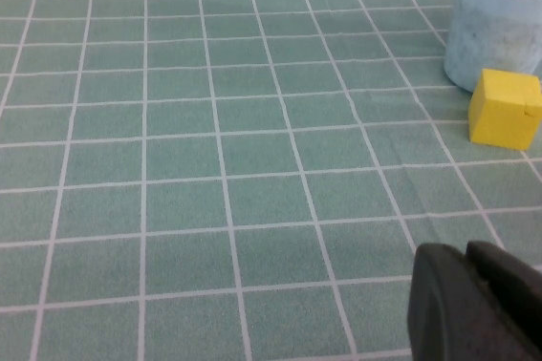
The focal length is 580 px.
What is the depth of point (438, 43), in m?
0.496
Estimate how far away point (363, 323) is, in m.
0.289
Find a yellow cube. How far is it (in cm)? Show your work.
Position in the image: (505, 115)
Edge pixels: (500, 145), (511, 73)
Span in the image = √((511 − 500)² + (145 − 73)²) = 73 px
Physical span ≈ 4.9 cm
Depth = focal length × physical span ÷ span in the image = 580 × 4.9 ÷ 73 = 38.9 cm
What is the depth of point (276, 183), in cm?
36.2
